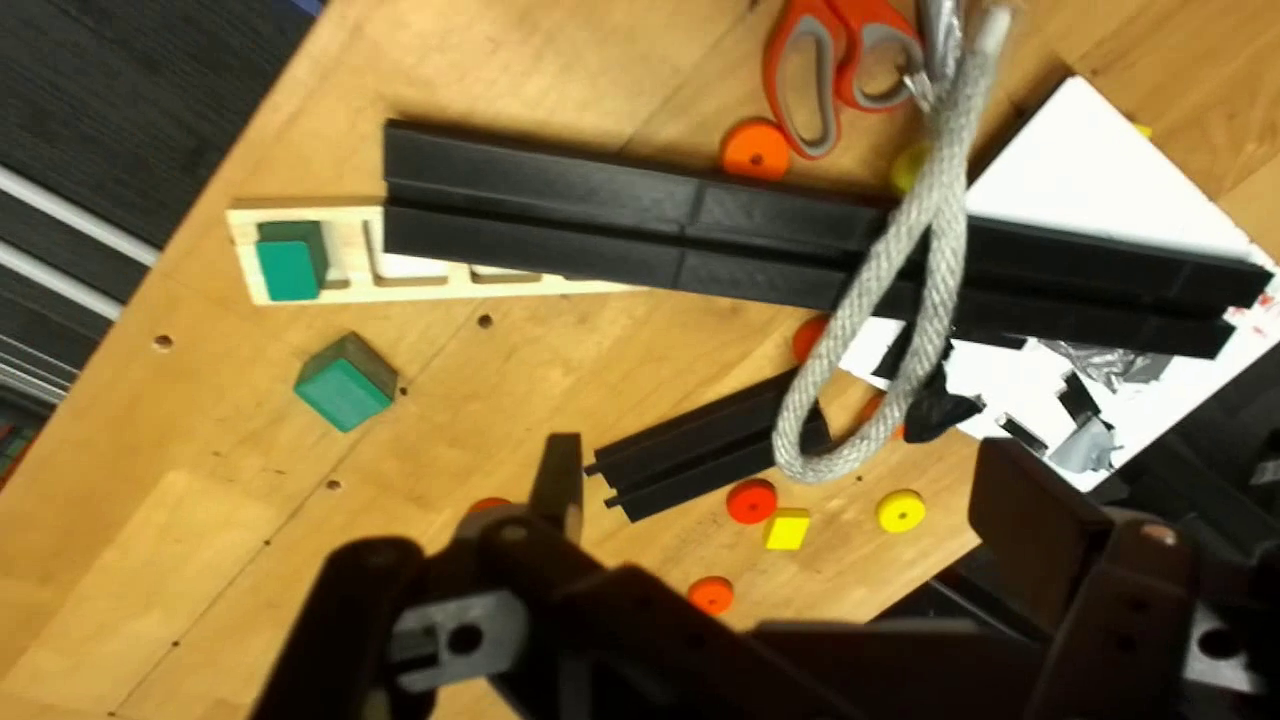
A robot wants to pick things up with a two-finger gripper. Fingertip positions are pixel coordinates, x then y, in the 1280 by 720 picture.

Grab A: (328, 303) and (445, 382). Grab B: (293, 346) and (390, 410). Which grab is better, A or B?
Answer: B

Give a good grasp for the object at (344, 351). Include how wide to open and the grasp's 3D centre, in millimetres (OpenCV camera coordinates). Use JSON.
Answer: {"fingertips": [[298, 329], [406, 412]], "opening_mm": 79, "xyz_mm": [-169, 5, 428]}

